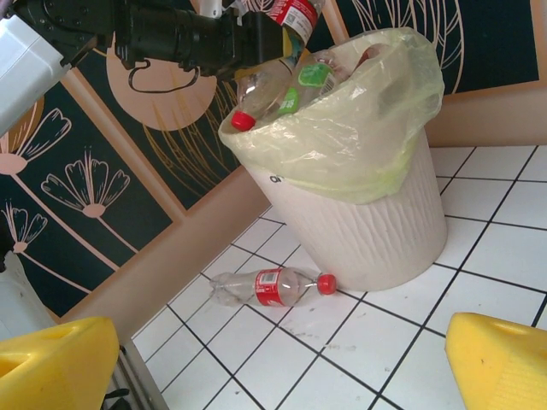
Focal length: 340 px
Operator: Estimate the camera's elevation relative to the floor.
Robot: 39.0 centimeters
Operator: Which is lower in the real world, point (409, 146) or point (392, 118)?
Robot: point (409, 146)
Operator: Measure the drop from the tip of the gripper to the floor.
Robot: 32.1 centimeters
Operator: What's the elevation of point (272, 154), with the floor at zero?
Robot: 26.9 centimeters
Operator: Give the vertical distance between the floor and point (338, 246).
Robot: 10.5 centimeters
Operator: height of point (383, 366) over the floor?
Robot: 0.0 centimeters
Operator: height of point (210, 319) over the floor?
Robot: 0.0 centimeters
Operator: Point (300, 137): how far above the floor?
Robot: 27.7 centimeters
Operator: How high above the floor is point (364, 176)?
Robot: 20.7 centimeters
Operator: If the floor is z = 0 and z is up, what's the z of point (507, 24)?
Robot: 20.6 centimeters
